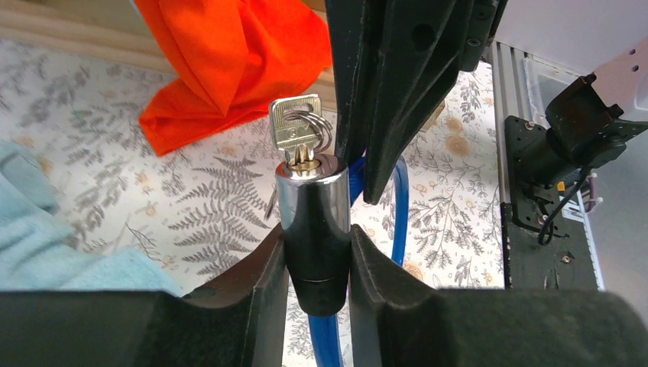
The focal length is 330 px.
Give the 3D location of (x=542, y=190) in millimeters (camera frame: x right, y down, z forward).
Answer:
(298, 5, 448)

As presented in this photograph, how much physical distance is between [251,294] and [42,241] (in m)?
0.290

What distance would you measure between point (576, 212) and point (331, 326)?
19.01 inches

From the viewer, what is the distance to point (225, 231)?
0.341 metres

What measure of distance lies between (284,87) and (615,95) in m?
0.359

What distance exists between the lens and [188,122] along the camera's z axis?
0.389 m

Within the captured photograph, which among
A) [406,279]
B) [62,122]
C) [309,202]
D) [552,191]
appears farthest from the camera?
[552,191]

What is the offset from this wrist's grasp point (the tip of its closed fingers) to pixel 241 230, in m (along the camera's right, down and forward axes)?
(-0.087, 0.027, 0.196)

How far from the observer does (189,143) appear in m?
0.384

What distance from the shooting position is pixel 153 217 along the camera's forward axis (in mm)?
332

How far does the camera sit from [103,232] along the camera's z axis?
314mm

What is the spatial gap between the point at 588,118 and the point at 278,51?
0.367 meters

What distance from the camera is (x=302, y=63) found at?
0.412 meters

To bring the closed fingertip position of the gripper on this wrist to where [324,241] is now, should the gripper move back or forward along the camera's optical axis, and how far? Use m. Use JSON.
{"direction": "back", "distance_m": 0.038}

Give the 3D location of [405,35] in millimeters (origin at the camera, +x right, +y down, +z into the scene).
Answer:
(27, -52, 111)

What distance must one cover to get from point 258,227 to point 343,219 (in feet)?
0.824

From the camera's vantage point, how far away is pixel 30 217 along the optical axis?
0.272m

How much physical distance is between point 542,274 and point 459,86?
0.319m

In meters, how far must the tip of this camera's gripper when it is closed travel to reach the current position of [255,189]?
0.237

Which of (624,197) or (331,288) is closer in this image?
(331,288)

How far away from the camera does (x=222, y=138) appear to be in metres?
0.398

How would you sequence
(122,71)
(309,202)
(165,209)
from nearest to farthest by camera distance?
(309,202) < (165,209) < (122,71)

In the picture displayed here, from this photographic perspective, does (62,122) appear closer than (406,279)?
No

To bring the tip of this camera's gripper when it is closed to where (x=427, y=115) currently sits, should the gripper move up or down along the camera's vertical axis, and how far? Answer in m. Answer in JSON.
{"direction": "up", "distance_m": 0.054}

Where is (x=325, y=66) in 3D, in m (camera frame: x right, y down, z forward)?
(0.000, -0.158, 0.430)

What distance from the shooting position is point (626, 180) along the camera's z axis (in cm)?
52.0
